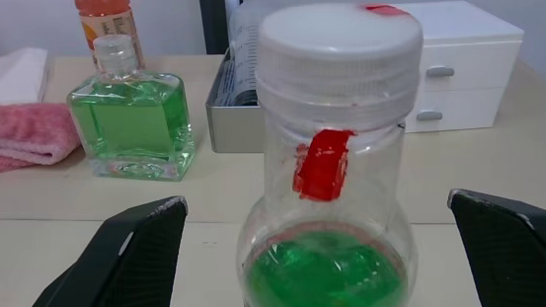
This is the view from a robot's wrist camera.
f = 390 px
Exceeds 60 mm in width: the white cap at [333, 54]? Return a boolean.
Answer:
false
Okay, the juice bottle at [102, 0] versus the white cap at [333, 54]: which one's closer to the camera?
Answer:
white cap
